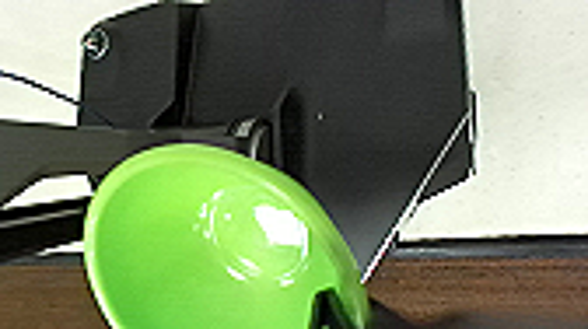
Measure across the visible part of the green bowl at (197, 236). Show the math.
True size ≈ 11.4 cm
Edge pixels: (85, 236), (341, 236)
Apparent size = 341 - 85 = 256 px
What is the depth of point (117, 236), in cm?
14.9
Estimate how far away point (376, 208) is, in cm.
38.6
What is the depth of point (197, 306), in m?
0.161
